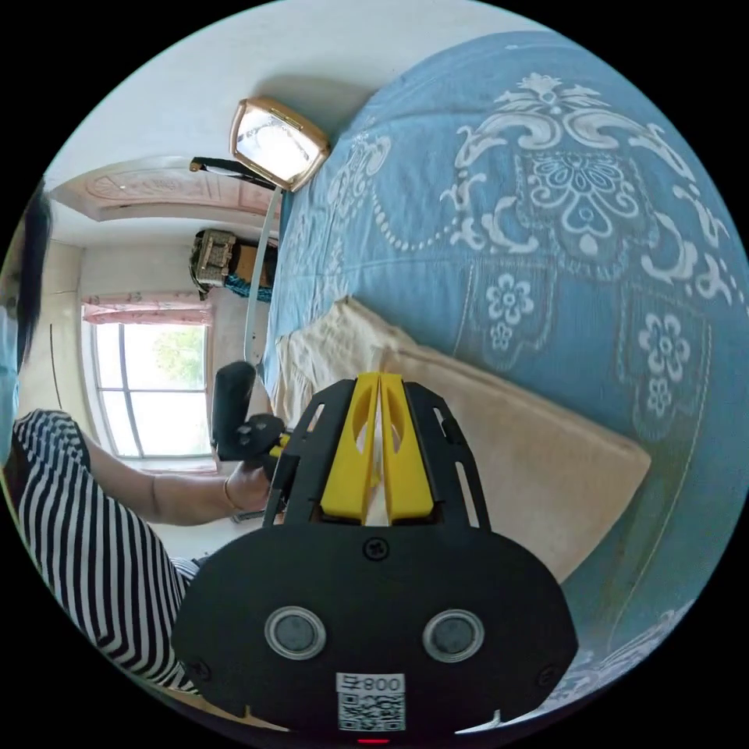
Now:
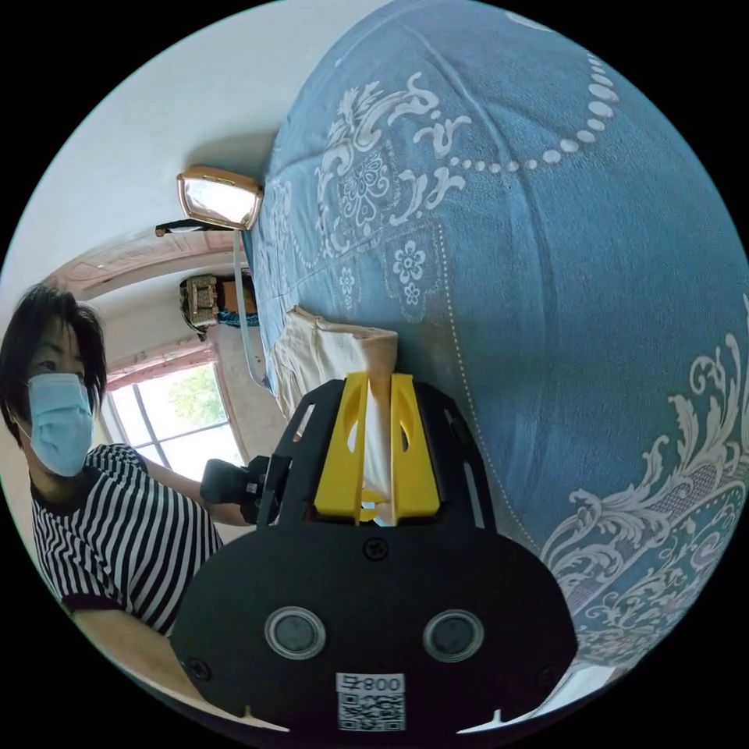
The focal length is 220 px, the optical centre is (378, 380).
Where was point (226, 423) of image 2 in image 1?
[202, 391]
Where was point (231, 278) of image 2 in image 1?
[252, 243]
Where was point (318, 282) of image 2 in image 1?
[421, 275]
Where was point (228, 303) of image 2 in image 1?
[240, 268]
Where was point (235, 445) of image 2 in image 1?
[205, 416]
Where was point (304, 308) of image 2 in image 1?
[364, 303]
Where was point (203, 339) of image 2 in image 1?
[203, 298]
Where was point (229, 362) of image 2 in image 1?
[223, 330]
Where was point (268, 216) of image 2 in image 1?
[331, 177]
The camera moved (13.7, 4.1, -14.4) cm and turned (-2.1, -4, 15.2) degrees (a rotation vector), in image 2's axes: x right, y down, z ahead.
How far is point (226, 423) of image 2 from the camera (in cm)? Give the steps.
In image 1: (202, 391)
Lens distortion: too large to triangulate
Estimated depth ≈ 318.0 cm
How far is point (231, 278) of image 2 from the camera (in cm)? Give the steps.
In image 1: (252, 243)
Lens distortion: too large to triangulate
Estimated depth ≈ 207.0 cm
